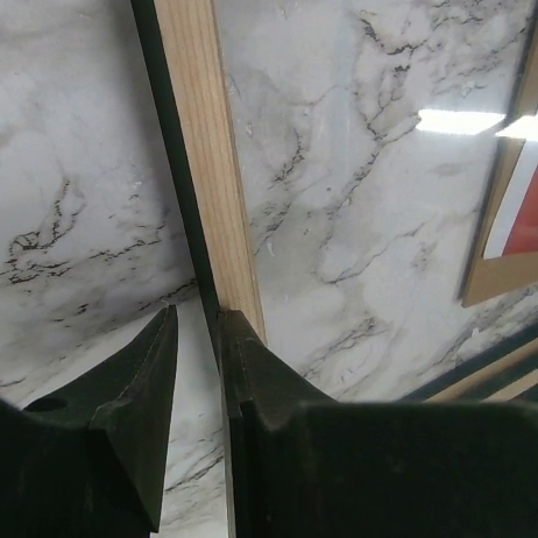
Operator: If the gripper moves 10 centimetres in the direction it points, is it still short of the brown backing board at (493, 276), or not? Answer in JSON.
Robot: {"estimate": false}
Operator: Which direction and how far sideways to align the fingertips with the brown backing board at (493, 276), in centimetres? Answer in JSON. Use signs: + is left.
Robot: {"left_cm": -15.0}
